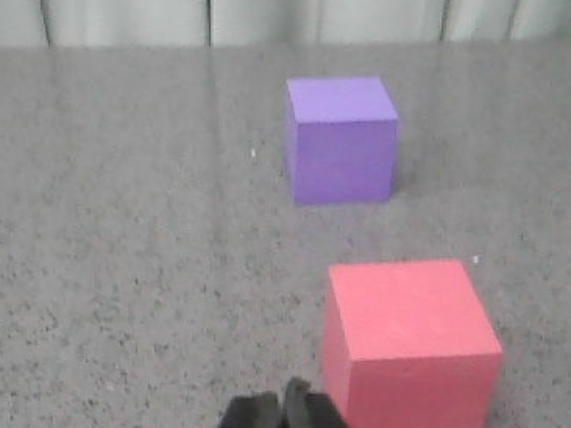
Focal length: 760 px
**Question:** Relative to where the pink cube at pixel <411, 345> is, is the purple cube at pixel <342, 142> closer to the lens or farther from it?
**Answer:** Farther

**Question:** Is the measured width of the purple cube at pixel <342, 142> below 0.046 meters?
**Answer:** Nope

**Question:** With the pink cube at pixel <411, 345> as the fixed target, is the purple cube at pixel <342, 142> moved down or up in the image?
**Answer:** Down

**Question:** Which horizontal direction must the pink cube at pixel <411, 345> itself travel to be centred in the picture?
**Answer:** Left

